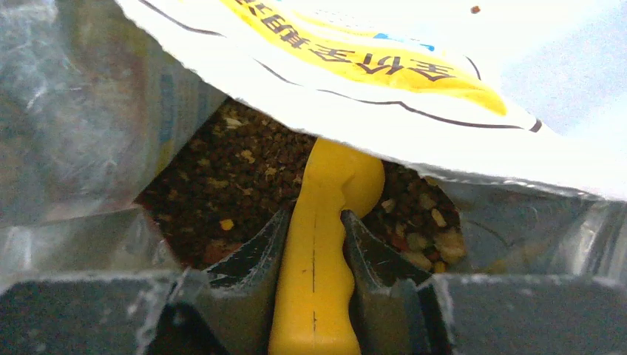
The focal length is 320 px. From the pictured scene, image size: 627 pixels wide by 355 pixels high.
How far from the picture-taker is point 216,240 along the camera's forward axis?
0.23 m

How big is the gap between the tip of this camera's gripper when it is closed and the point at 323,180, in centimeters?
2.0

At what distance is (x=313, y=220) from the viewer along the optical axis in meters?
0.12

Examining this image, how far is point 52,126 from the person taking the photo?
4.10 inches

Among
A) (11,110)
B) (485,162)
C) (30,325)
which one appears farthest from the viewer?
(11,110)

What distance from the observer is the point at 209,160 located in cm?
22.9

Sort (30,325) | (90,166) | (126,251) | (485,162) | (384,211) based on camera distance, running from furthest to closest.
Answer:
(384,211) → (126,251) → (90,166) → (485,162) → (30,325)

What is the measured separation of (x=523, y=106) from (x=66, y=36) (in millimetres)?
353

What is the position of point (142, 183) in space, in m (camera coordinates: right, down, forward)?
(-0.084, 0.002, 0.152)

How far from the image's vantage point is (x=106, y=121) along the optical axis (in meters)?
0.12

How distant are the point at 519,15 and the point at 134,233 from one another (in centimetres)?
38.1

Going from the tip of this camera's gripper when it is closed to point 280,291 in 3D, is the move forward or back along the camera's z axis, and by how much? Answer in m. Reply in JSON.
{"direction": "back", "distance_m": 0.064}

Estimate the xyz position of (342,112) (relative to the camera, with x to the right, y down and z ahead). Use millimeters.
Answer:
(6, -16, 79)

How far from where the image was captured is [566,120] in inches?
11.85

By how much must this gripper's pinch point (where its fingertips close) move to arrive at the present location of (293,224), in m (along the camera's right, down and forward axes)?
(-0.007, -0.001, -0.033)

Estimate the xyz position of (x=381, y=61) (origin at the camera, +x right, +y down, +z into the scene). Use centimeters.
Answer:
(2.2, -3.9, 10.6)

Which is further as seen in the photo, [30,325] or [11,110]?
[11,110]

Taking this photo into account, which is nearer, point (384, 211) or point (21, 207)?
point (21, 207)

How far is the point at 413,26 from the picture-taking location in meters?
0.34

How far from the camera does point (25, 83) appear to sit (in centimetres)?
9.3

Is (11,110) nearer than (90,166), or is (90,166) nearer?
(11,110)

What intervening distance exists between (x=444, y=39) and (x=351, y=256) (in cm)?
30.9

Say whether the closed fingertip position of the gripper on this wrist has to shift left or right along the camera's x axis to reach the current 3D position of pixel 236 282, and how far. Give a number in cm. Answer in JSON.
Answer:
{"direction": "left", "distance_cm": 1.7}

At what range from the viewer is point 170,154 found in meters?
0.17

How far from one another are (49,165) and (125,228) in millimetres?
46

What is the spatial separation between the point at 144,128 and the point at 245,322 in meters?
0.11

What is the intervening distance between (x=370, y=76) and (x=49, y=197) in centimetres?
12.0
